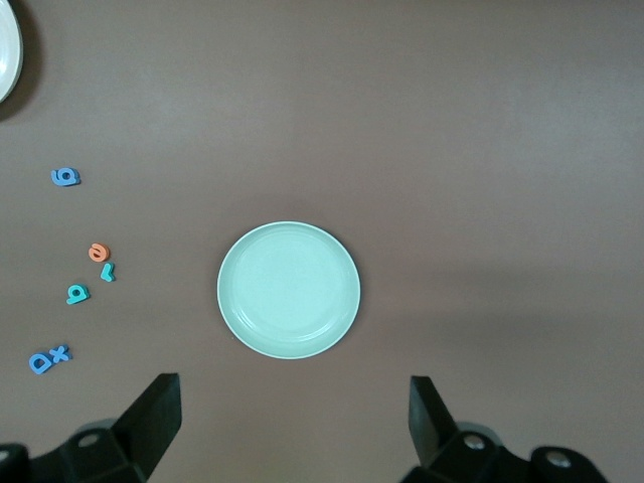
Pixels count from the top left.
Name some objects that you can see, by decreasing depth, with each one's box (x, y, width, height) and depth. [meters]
1. blue letter: [49, 345, 23, 19]; 0.585 m
2. mint green plate: [217, 221, 143, 138]; 0.559 m
3. orange letter: [89, 244, 22, 19]; 0.557 m
4. blue letter: [51, 167, 29, 19]; 0.542 m

